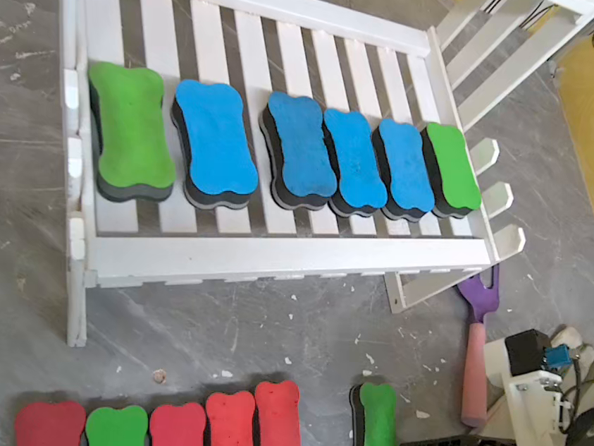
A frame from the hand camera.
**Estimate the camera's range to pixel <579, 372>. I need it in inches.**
Roughly 21.1 inches.

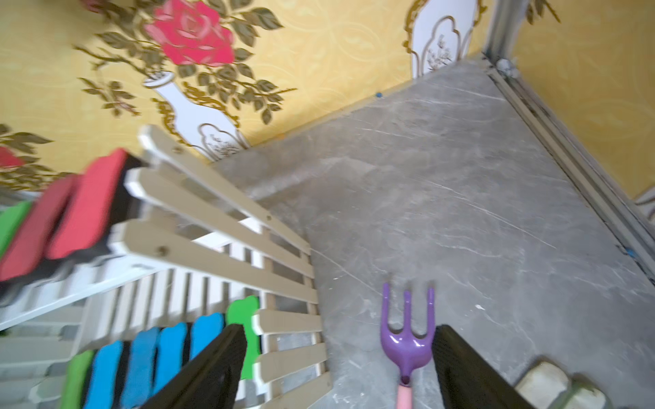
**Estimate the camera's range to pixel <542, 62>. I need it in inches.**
Roughly 16.1 inches.

